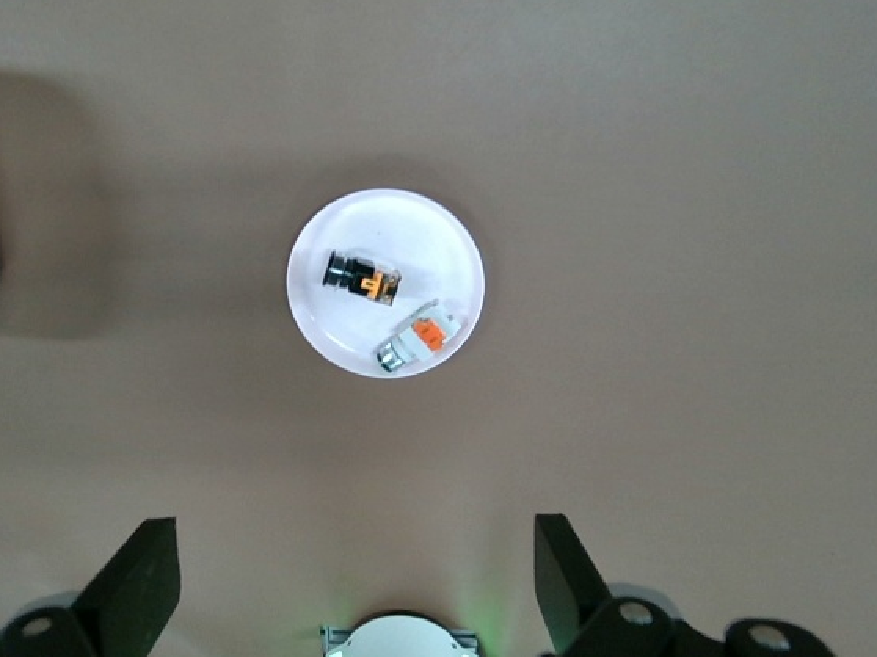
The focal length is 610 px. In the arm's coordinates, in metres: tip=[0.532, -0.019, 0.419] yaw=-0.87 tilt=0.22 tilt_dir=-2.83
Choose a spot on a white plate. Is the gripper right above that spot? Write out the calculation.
White plate: at (397, 229)
Going straight down, the gripper lands at: (416, 228)
Gap right in the picture ≈ -0.018 m
Gap up in the picture ≈ -0.001 m
Picture right, in the arm's axes = (cos(yaw), sin(yaw)) = (cos(-0.87), sin(-0.87)) = (0.645, -0.764)
Picture up, in the arm's axes = (-sin(yaw), cos(yaw)) = (0.764, 0.645)
Move = gap right × picture right + gap up × picture up = -0.018 × (0.645, -0.764) + (-0.001) × (0.764, 0.645) = (-0.012, 0.013) m
New position = tip + move = (0.532, -0.019) + (-0.012, 0.013) = (0.520, -0.006) m
Length of the move = √((-0.012)² + 0.013²) = 0.018 m
Lined up (within 0.02 m)? 0.018 < 0.02, so yes
